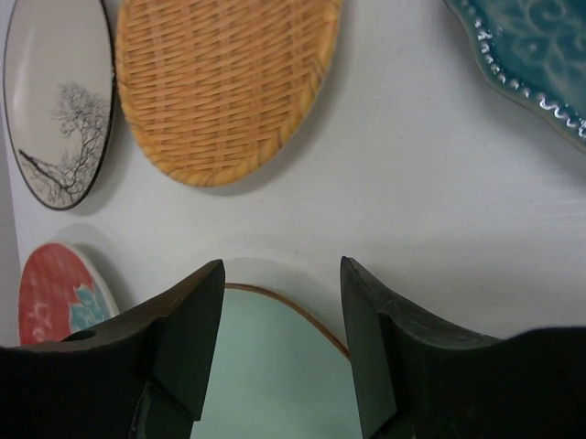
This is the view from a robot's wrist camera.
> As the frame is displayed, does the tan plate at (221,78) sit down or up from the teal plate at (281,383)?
Up.
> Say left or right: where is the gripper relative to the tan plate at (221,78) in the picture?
Right.
